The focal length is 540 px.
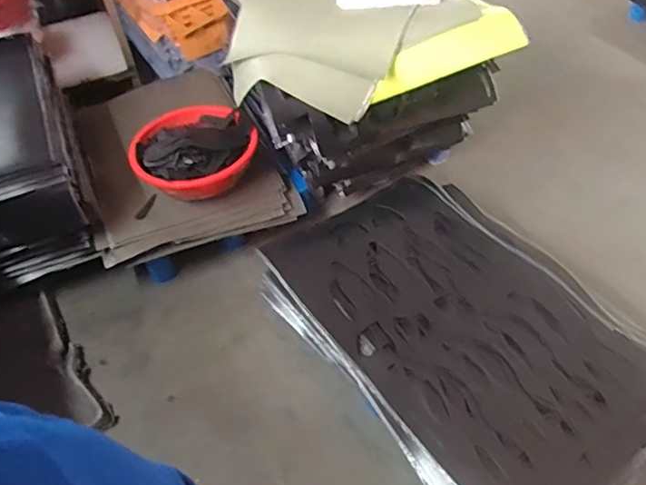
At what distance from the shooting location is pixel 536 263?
147.2 centimetres

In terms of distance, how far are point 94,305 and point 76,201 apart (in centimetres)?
33.8

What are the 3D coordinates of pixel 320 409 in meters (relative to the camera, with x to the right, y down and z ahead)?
(-0.007, 0.449, 1.462)

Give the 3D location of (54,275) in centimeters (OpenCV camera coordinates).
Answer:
(-84.1, 10.4, 167.4)

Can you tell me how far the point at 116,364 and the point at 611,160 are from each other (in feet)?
6.39

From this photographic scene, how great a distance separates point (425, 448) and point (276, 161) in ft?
3.30

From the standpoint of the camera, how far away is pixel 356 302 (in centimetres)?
141.7

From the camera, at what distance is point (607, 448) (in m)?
1.14

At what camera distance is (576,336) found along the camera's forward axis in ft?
4.36

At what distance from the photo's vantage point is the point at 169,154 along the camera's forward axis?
174.5cm

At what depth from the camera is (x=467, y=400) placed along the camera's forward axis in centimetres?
124.6

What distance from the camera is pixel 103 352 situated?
1.65 metres

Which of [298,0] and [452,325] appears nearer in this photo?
[452,325]

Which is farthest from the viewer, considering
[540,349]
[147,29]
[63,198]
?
[147,29]

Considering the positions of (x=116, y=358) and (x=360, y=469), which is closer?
(x=360, y=469)

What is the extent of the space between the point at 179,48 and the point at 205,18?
0.18m

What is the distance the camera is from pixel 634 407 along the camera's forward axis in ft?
3.90

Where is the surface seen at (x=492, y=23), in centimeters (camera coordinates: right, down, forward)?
(48.3, -62.7, 156.8)

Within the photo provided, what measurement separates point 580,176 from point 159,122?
1.60 m

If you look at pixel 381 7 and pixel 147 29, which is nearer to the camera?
pixel 381 7

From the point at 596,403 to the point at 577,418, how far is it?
6.1 cm

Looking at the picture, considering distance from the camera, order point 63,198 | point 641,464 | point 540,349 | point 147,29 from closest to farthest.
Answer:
point 641,464 → point 540,349 → point 63,198 → point 147,29

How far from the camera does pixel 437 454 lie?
3.885ft
